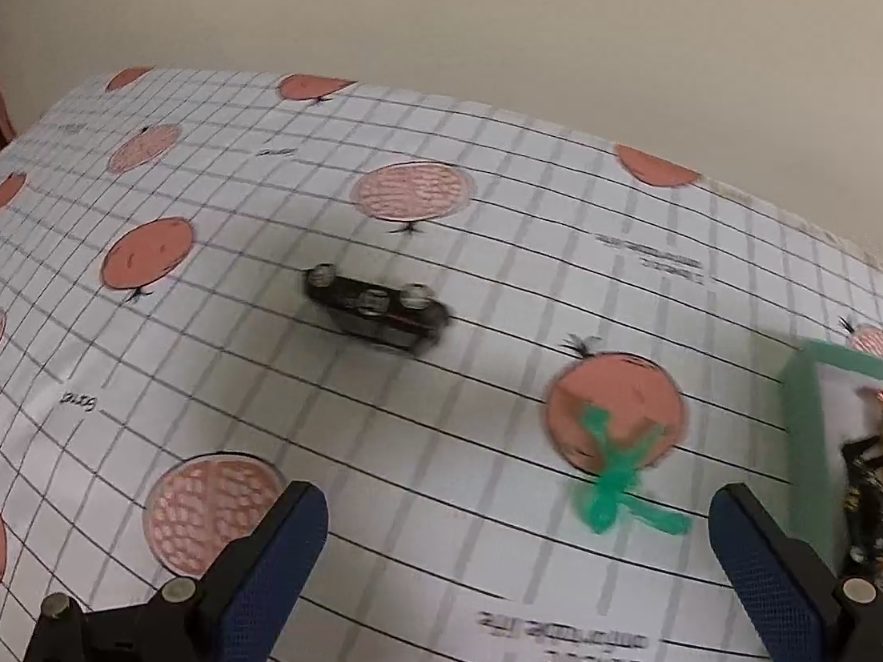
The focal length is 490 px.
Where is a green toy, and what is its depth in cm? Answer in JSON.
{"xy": [618, 483], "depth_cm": 19.5}
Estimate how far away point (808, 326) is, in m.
0.270
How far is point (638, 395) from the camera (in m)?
0.228
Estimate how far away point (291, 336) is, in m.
0.223
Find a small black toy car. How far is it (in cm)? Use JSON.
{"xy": [378, 310], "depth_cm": 20.2}
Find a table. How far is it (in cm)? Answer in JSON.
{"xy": [438, 643], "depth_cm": 15.9}
